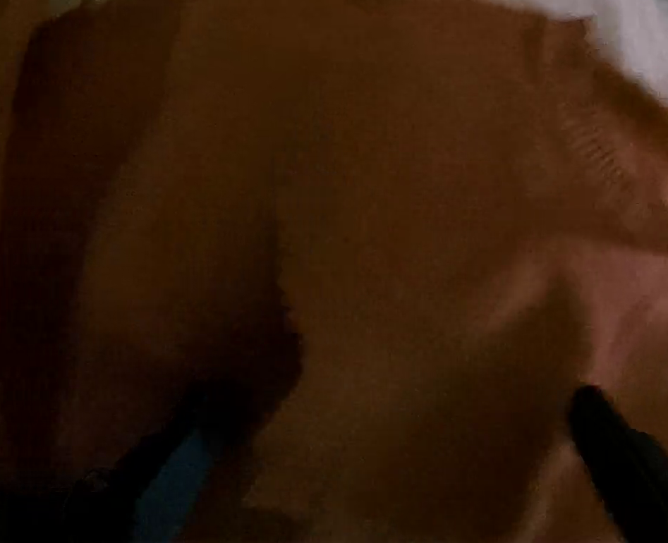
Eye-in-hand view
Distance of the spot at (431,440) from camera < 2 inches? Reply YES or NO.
NO.
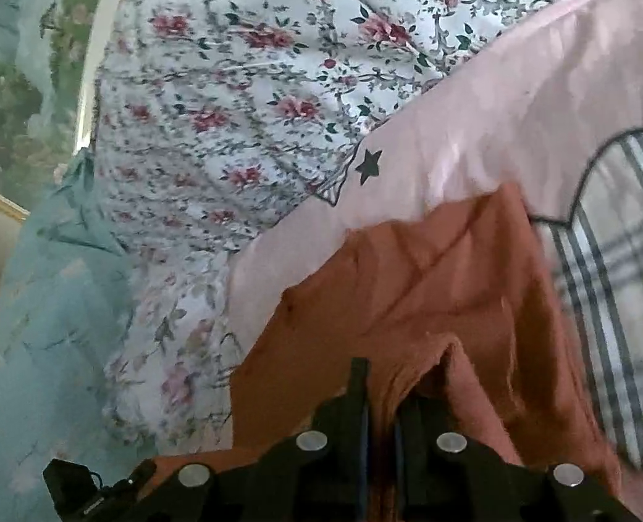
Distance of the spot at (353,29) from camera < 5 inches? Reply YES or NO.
NO.
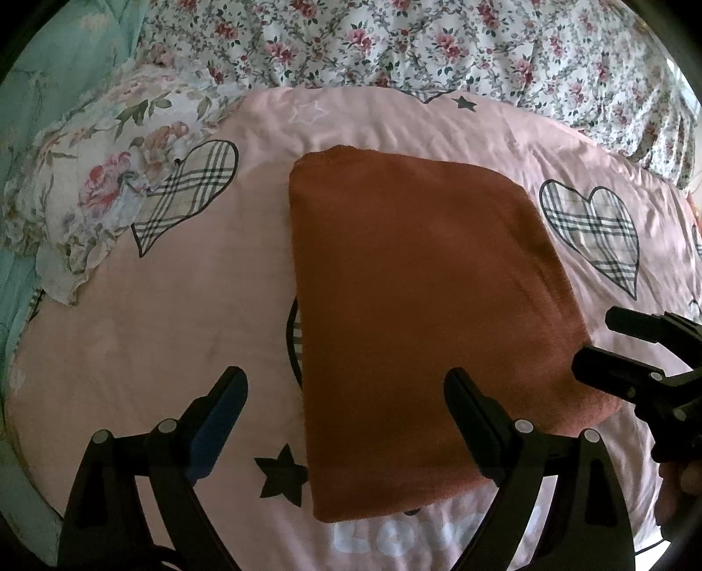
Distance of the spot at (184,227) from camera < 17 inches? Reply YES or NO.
YES.
